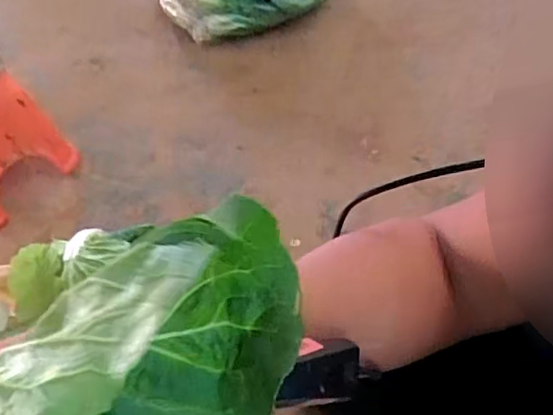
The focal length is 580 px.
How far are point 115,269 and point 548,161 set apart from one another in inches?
48.79

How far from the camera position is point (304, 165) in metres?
1.147

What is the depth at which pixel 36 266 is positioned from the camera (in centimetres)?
56.4

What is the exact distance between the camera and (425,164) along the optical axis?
1089 millimetres

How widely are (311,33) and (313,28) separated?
0.043 feet

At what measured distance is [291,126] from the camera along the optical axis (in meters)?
1.216

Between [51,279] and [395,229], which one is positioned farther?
[51,279]

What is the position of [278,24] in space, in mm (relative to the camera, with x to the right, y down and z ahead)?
(10, -396, 1368)

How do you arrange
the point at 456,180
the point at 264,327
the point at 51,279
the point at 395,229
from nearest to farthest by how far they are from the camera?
the point at 264,327 < the point at 395,229 < the point at 51,279 < the point at 456,180

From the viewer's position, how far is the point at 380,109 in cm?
122.4

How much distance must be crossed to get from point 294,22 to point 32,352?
4.083ft

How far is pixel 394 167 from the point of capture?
1.117m

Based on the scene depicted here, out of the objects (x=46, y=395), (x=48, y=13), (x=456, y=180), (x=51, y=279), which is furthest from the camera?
(x=48, y=13)

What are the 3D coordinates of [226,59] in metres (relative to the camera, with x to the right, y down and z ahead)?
(-0.103, -0.311, 1.329)

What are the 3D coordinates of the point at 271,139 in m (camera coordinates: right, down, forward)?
(-0.007, -0.130, 1.197)

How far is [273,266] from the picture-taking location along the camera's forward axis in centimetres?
26.2

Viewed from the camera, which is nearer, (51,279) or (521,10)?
(51,279)

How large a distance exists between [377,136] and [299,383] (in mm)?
967

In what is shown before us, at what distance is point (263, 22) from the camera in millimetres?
1360

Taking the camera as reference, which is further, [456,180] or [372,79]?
[372,79]

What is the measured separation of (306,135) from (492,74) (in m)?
0.430

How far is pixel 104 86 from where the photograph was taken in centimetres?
137.6

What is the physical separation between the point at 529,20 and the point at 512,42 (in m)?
0.073
